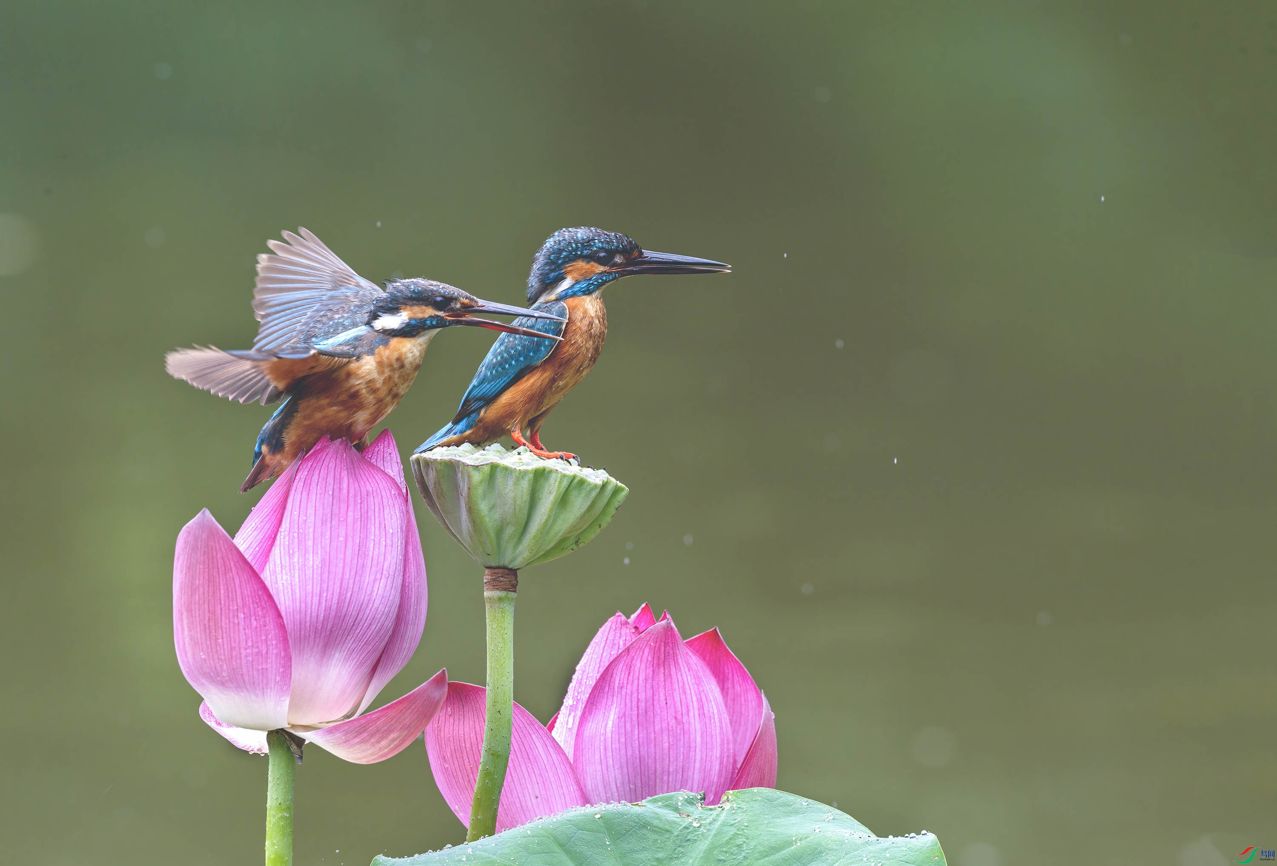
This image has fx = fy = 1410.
how big is the open pink lotus flower at [619, 727] lengthwise
I need it in meters. -> ~0.129 meters
What depth does the camera see the green lotus seed pod at in meters? -> ~0.531 meters
Compute the norm of the vector from the green lotus seed pod at [515, 502] to the open pink lotus flower at [619, 727]. I need it in meters. -> ~0.092 meters
